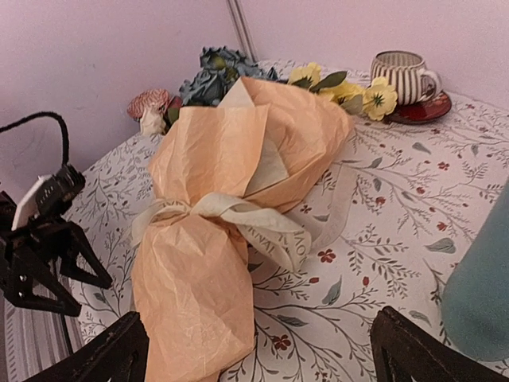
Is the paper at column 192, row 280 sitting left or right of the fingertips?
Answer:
left
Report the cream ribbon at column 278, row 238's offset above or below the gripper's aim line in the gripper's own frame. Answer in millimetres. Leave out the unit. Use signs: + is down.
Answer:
57
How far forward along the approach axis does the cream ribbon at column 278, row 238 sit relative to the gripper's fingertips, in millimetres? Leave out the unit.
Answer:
140
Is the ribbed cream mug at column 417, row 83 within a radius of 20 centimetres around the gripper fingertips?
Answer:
No
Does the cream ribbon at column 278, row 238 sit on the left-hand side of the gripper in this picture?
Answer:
No
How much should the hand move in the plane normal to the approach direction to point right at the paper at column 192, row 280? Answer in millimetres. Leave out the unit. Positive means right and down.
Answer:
-49, 57
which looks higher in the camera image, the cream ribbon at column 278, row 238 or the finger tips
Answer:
The cream ribbon at column 278, row 238
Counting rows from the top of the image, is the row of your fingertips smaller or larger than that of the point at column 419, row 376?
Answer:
Smaller
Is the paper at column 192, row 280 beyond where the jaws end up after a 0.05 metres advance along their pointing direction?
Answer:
Yes
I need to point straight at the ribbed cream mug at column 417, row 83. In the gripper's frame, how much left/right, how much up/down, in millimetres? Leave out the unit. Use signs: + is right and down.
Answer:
251, -88
